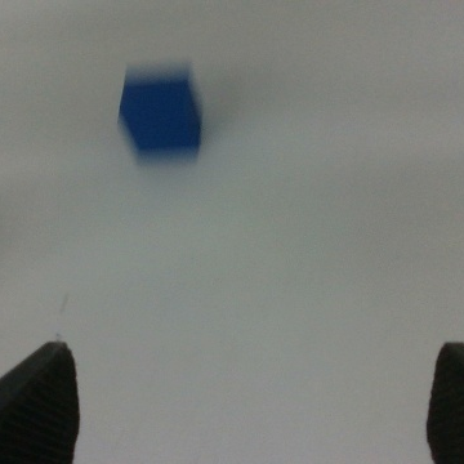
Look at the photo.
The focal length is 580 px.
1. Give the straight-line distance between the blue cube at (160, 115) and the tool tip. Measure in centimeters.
32.9 cm
